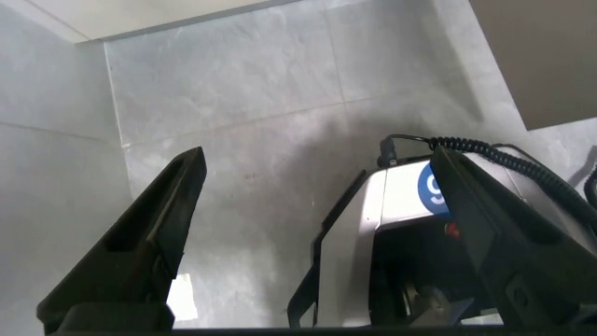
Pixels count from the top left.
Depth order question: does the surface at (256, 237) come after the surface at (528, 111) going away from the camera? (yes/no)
yes
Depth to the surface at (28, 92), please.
19.6 inches
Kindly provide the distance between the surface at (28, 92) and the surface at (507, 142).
37.5 inches
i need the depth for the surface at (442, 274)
18.1 inches
